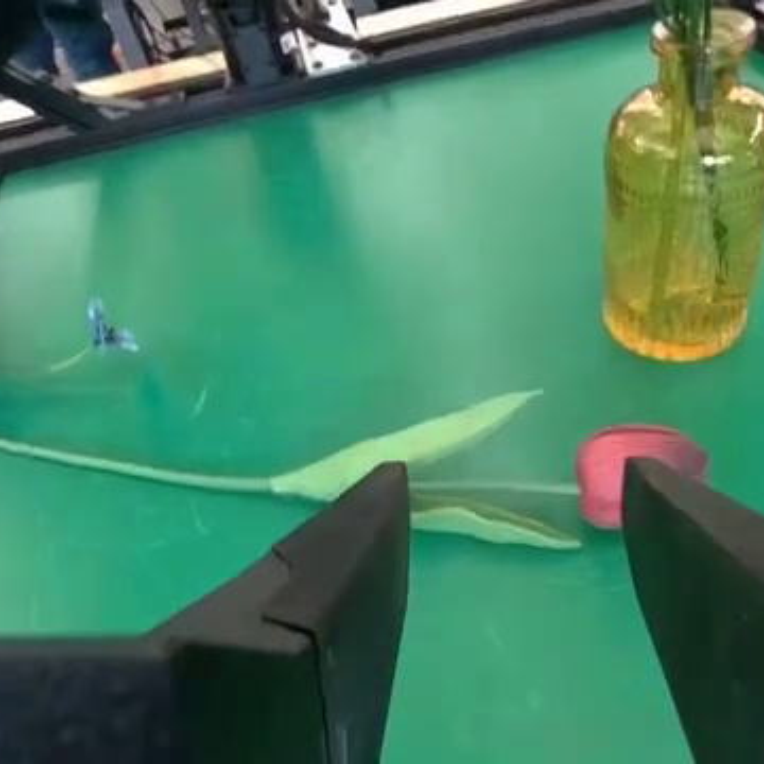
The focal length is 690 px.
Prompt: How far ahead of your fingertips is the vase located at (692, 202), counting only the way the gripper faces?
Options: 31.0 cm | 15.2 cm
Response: 15.2 cm

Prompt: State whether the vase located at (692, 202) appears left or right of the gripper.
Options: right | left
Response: right

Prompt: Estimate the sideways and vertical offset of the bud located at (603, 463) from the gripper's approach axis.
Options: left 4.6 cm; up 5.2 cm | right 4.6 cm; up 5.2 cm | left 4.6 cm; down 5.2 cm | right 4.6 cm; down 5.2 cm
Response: right 4.6 cm; down 5.2 cm

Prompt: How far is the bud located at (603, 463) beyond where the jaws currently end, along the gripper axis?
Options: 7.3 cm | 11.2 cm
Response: 11.2 cm

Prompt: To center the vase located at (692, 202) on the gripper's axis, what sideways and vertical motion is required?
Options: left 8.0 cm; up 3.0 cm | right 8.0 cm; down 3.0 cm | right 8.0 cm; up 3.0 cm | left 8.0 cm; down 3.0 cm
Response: right 8.0 cm; up 3.0 cm

